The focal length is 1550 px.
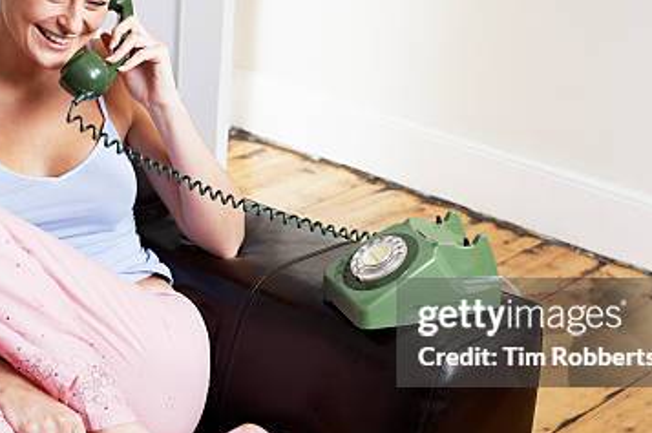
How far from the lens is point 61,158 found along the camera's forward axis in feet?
6.57

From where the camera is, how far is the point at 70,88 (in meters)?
1.92

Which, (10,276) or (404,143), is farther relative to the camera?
(404,143)

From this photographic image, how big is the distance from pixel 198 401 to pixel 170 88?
0.41m

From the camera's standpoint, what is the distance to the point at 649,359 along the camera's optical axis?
3.15 metres

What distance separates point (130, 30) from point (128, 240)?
29 centimetres

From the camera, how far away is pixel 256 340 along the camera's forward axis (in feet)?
6.54

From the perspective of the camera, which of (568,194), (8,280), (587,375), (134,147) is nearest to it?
(8,280)

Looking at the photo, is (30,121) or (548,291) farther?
(548,291)

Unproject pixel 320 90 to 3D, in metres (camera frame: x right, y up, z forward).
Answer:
(-0.01, 0.34, 4.11)

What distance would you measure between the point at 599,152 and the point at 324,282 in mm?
1735

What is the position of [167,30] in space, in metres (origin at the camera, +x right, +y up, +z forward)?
(-0.35, 0.41, 3.39)

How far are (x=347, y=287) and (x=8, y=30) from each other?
54 centimetres

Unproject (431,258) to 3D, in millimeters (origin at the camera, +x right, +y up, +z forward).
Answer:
(133, -53, 1943)

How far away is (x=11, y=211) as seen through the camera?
77.3 inches

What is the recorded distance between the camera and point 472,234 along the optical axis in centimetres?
371

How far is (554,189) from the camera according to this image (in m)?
3.67

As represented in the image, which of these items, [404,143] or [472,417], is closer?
[472,417]

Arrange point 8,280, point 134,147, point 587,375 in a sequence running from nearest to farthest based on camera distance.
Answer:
point 8,280, point 134,147, point 587,375

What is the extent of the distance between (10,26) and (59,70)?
95 millimetres

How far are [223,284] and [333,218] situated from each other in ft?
5.66

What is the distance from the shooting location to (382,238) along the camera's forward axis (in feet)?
6.58

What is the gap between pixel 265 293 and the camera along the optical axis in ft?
6.58
